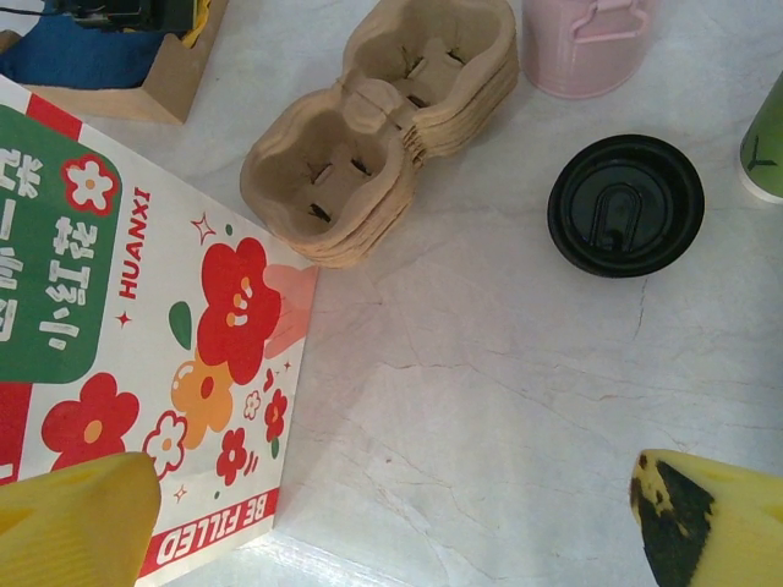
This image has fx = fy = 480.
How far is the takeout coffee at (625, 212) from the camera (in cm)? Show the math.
Physical size ~ 8.9 cm
Edge pixels: (625, 135), (625, 276)
Size in the image = 276 - 135 = 141 px
Distance = focal length * physical size / size in the image = 480 * 8.9 / 141 = 30.3 cm
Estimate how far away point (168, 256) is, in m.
0.233
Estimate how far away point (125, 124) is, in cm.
49.6
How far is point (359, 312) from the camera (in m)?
0.380
